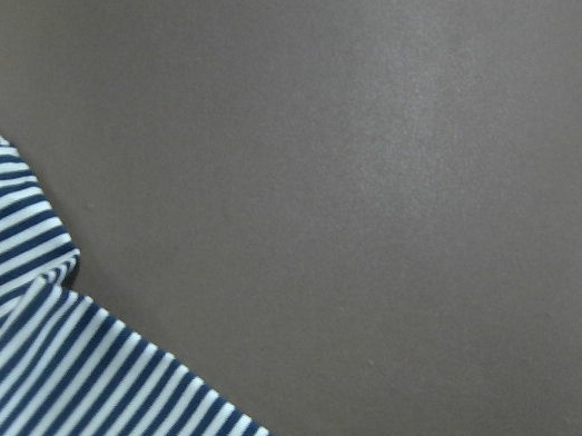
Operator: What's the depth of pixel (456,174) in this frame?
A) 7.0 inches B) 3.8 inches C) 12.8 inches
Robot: A
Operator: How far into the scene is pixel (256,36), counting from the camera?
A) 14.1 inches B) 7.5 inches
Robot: B
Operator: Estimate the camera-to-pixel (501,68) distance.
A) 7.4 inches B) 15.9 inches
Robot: A
